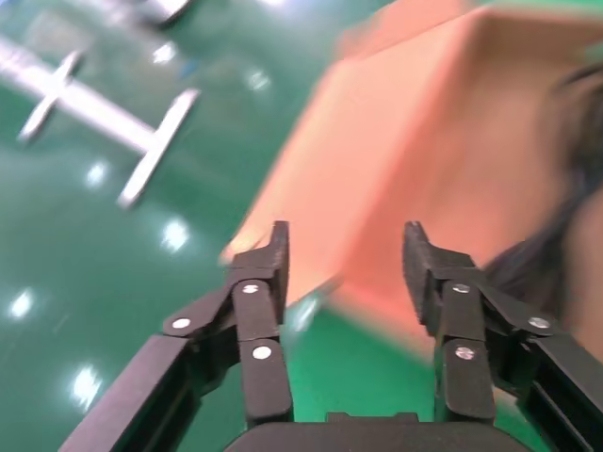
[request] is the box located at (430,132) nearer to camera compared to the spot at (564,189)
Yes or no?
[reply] no
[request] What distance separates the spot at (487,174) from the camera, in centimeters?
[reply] 30.8 cm
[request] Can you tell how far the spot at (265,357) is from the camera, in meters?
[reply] 0.092 m
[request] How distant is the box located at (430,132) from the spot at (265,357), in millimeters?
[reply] 276 mm
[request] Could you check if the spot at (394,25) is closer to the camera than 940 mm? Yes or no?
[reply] yes
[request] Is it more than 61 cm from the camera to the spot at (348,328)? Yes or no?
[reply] no
